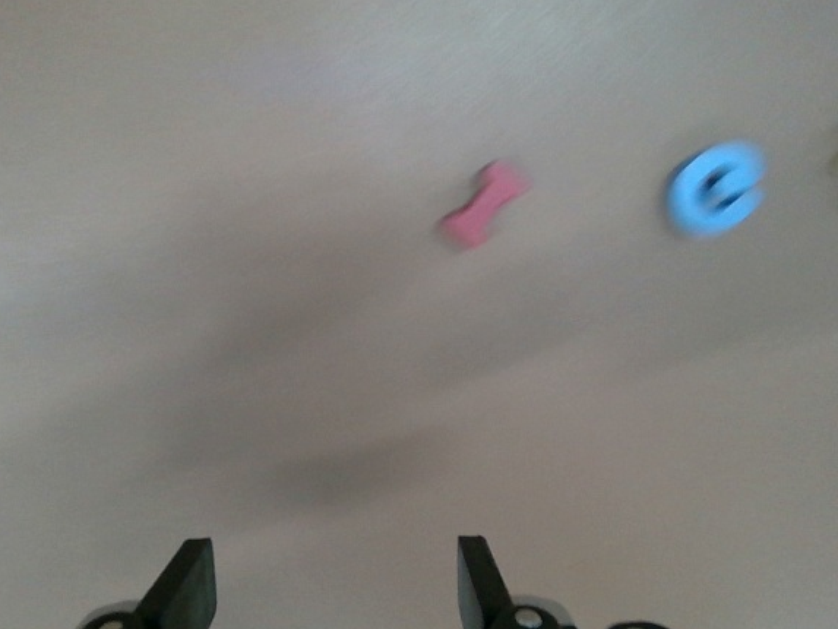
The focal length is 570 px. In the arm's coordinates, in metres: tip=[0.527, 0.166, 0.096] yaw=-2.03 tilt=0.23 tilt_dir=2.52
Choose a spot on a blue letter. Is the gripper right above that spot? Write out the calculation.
Blue letter: pixel (715, 190)
Going straight down, the gripper lands at: (354, 408)
Error right in the image ≈ 0.145 m
Error up in the image ≈ 0.095 m
Image right, in the arm's axes = (cos(yaw), sin(yaw)) = (cos(-2.03), sin(-2.03)) = (-0.443, -0.896)
Image up, in the arm's axes = (-sin(yaw), cos(yaw)) = (0.896, -0.443)
Move = error right * image right + error up * image up = 0.145 * (-0.443, -0.896) + 0.095 * (0.896, -0.443) = (0.021, -0.172) m
Target = tip + move = (0.527, 0.166) + (0.021, -0.172) = (0.548, -0.006) m
Distance to move = sqrt(0.021^2 + (-0.172)^2) = 0.173 m
Lined up (within 0.02 m)? 0.173 >= 0.02, so no
